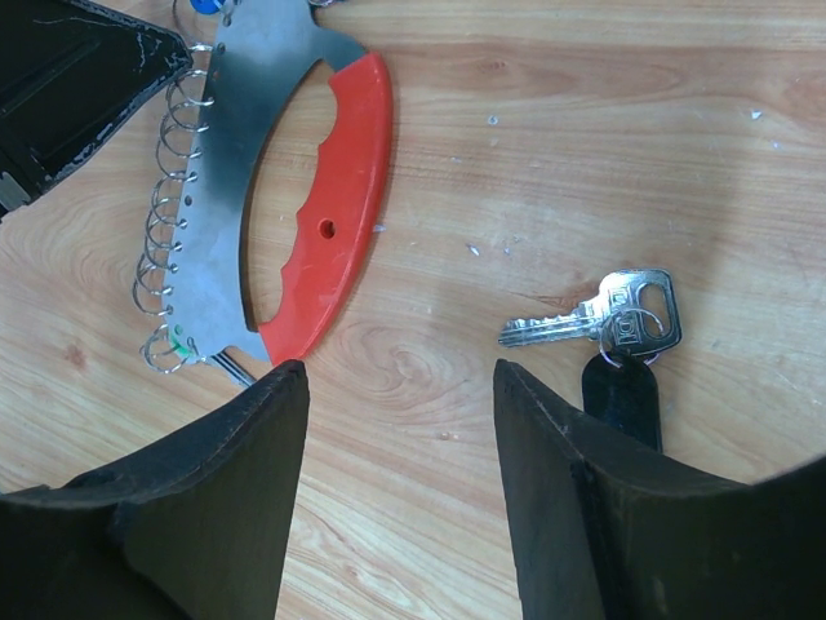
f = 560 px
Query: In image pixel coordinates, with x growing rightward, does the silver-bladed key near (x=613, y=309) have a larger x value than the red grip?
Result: yes
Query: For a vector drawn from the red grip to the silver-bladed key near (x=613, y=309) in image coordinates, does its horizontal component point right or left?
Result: right
